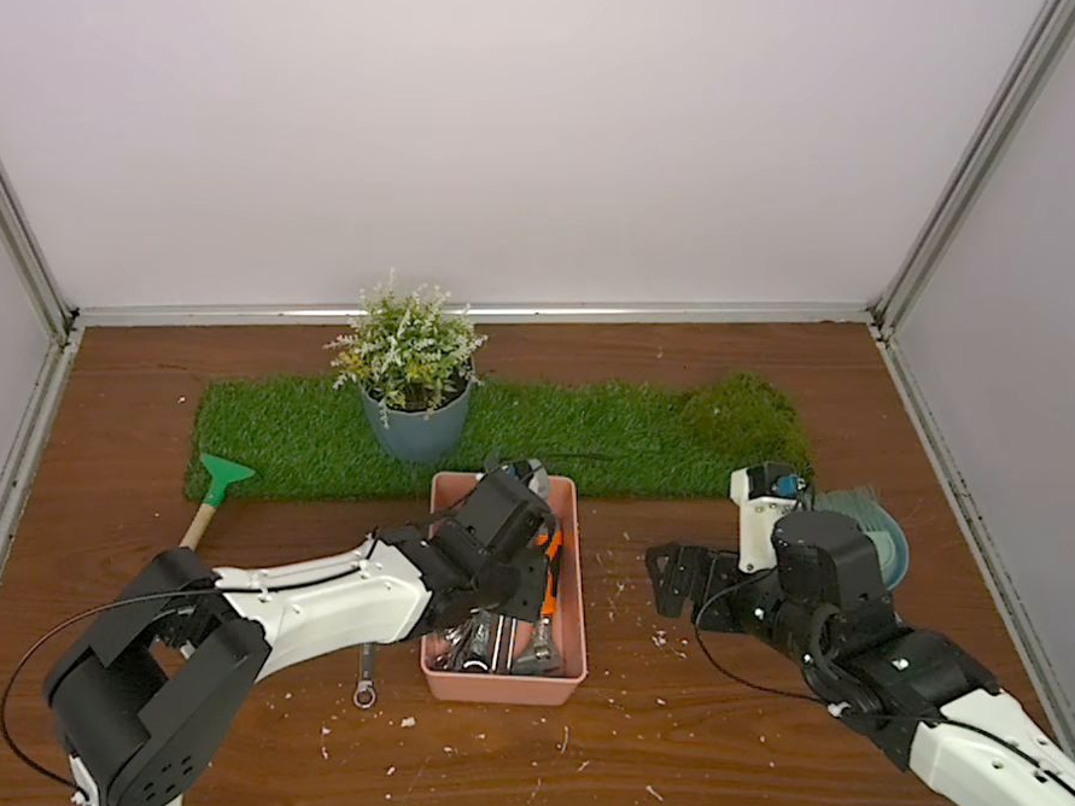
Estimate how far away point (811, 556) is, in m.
0.615
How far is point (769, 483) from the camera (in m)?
0.726
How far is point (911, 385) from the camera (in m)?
1.214
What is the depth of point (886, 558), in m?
0.968
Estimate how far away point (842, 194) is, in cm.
110.5
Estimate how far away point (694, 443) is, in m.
1.074
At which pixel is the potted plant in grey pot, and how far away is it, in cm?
(410, 350), 94.7 cm
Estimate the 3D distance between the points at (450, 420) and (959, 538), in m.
0.607
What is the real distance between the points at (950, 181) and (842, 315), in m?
0.238
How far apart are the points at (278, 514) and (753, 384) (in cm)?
59.9
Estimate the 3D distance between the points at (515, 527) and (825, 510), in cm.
23.5
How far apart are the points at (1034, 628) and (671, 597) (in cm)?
54.6
